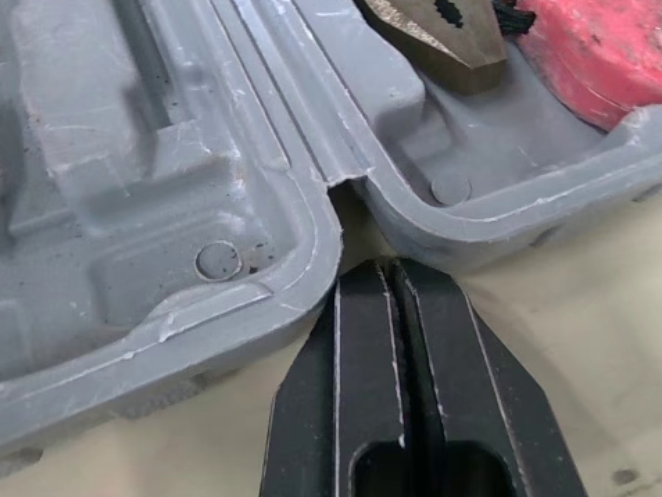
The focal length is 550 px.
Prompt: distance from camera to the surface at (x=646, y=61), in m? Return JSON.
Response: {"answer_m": 0.10}

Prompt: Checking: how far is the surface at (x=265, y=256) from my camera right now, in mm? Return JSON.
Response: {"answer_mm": 96}

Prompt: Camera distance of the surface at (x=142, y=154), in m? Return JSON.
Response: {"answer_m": 0.09}

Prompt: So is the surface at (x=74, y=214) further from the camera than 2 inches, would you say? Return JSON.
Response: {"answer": true}

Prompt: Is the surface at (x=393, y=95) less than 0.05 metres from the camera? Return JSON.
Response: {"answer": false}

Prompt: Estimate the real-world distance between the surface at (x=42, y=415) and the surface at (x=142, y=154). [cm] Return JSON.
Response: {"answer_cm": 5}

